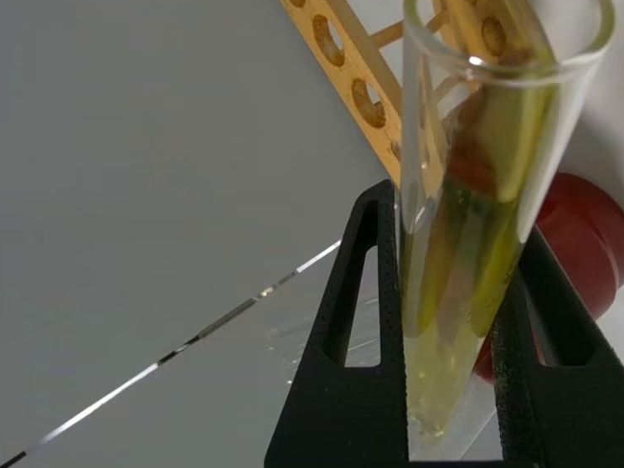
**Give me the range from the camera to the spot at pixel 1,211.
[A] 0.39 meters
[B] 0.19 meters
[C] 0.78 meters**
[A]

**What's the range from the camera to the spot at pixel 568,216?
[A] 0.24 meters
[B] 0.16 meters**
[A]

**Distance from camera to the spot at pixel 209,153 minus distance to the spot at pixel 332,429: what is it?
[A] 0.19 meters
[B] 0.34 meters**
[B]

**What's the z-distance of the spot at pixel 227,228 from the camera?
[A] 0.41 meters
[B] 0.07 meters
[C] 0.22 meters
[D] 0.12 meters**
[A]

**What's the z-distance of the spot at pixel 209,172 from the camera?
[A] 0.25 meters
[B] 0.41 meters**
[B]

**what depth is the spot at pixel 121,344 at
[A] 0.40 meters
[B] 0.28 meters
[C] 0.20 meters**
[A]

